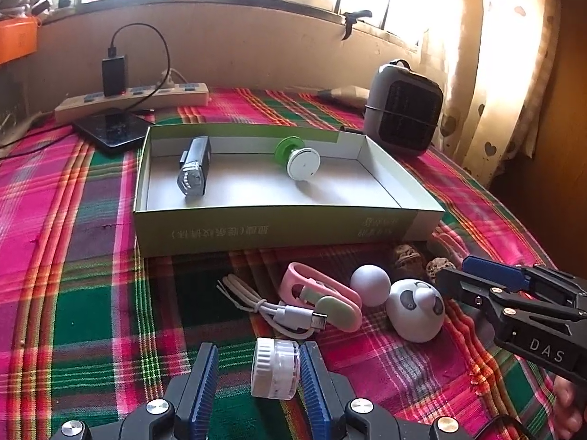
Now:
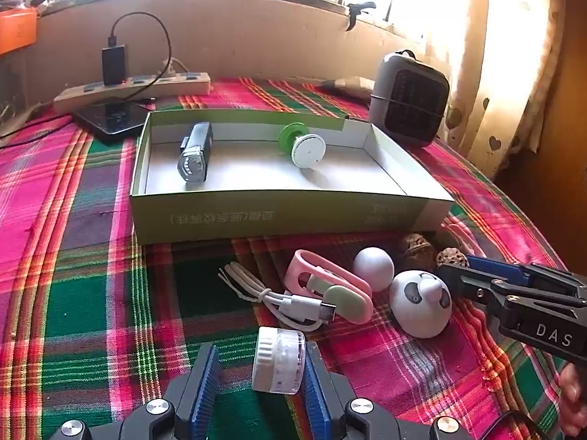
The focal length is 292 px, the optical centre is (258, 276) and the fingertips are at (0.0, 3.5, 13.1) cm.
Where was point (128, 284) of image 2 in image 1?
[132, 295]
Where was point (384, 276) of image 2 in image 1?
[380, 289]
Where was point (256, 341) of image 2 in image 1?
[254, 348]
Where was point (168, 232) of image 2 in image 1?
[168, 246]
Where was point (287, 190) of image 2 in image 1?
[281, 206]
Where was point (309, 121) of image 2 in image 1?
[305, 134]
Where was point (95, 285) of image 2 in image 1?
[101, 295]
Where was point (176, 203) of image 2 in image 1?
[176, 219]
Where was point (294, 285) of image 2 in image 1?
[287, 296]
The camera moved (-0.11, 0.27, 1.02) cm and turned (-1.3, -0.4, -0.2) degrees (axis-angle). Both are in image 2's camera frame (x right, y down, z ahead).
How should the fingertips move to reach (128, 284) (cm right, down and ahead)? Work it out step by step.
In image 1: (132, 295)
Lens distortion: small
Without the rotation = (132, 295) rotated by (1.3, 0.4, 0.2) degrees = (135, 288)
Disparity in x = 135 - 128 = 7 px, too small to triangulate
Depth by eye: about 14.9 cm
Right of the camera: about -7.2 cm
Down from the camera: about 0.4 cm
Offset = (right, down, depth) - fingertips = (-7.2, 0.4, 14.9) - (0.0, 3.5, 13.1) = (-7.2, -3.1, 1.8) cm
Would closing now pinch that exact spot? no
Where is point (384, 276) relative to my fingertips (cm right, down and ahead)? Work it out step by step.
In image 1: (380, 289)
Lens distortion: small
Without the rotation = (380, 289) rotated by (1.3, 0.4, 0.2) degrees = (382, 283)
Disparity in y = 283 - 276 = 7 px, too small to triangulate
Depth by eye: about 15.5 cm
Right of the camera: about 7.2 cm
Down from the camera: about 0.0 cm
Offset = (right, down, depth) - fingertips = (7.2, 0.0, 15.5) - (0.0, 3.5, 13.1) = (7.2, -3.5, 2.4) cm
Would closing now pinch that exact spot? no
